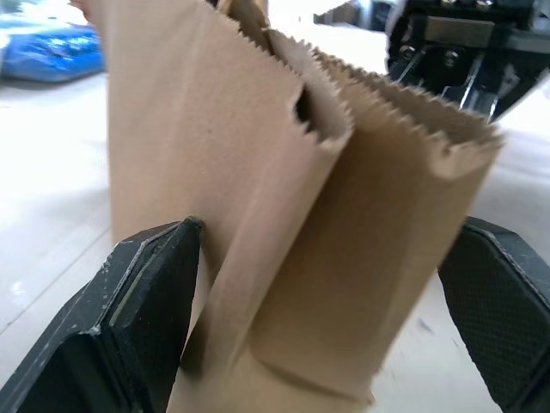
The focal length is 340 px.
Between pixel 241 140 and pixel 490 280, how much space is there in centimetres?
6.1

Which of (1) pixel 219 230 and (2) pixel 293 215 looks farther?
(1) pixel 219 230

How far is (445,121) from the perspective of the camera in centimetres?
6.7

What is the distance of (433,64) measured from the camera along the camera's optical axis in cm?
11.9

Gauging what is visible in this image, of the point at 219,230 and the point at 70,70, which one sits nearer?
the point at 219,230

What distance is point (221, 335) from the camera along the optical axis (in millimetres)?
75

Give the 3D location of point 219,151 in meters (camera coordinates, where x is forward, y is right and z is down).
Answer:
(0.086, -0.014, -0.014)

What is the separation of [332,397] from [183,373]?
0.179 feet

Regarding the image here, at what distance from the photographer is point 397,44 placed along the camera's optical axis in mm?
124

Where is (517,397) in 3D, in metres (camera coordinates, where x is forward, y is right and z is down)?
(0.062, 0.045, 0.035)

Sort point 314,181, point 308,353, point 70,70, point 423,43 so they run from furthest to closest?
point 70,70
point 423,43
point 308,353
point 314,181

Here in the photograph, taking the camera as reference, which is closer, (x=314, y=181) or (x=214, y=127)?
(x=314, y=181)

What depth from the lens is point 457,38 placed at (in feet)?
0.370

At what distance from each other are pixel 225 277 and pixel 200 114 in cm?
4.4

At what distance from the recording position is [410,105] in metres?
0.070

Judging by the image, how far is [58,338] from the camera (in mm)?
53

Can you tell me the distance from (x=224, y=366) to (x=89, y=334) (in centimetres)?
3.5

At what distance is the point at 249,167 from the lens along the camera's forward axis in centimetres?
7.6

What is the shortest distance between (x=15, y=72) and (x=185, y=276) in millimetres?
406

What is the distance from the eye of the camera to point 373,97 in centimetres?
6.0

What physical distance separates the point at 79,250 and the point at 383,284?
7.45 inches

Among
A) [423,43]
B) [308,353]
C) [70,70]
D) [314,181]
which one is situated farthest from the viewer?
[70,70]

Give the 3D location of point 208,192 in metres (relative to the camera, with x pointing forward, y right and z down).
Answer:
(0.093, -0.018, -0.004)
